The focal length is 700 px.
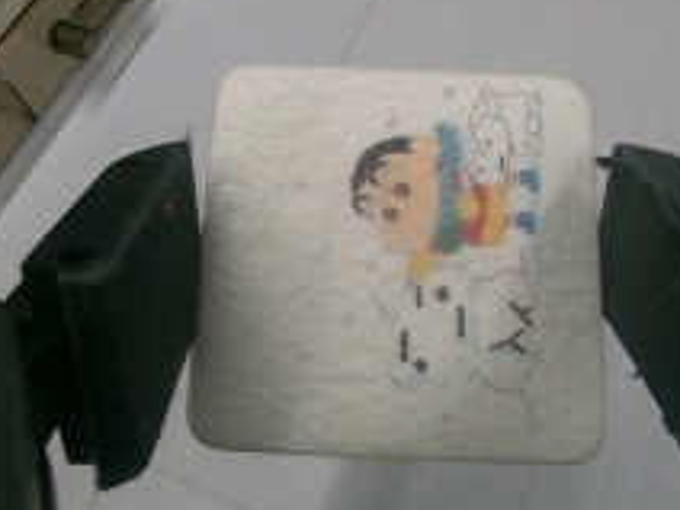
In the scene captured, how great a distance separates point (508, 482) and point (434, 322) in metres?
0.082

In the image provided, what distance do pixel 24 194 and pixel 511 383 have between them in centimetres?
17.1

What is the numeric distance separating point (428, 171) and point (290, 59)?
139 mm

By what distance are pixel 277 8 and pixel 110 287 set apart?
7.27 inches

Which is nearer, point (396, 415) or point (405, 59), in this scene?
point (396, 415)

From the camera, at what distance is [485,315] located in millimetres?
95

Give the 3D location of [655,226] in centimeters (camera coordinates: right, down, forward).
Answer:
(4.0, -0.4, 8.7)

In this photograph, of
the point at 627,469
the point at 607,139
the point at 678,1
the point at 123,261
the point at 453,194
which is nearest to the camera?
the point at 123,261

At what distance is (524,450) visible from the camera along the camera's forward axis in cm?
9.3

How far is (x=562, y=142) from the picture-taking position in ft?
0.332

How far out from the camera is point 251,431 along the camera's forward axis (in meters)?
0.094

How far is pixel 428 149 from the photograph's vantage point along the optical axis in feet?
0.325

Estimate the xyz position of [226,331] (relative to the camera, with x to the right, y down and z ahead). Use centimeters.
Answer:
(-1.6, 1.1, 9.6)

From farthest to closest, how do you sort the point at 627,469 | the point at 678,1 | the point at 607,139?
the point at 678,1 → the point at 607,139 → the point at 627,469

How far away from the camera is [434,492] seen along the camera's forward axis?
160mm

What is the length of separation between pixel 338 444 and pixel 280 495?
0.079 m

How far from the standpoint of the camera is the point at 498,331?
3.73 inches

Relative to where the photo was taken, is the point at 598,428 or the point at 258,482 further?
the point at 258,482

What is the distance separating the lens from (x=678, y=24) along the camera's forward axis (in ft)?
0.705

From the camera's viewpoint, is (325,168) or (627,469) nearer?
(325,168)

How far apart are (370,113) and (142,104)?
14.2 cm

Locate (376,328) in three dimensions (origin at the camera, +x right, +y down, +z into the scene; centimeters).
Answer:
(0.5, 1.0, 9.5)

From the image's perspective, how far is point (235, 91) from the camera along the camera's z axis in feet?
0.333
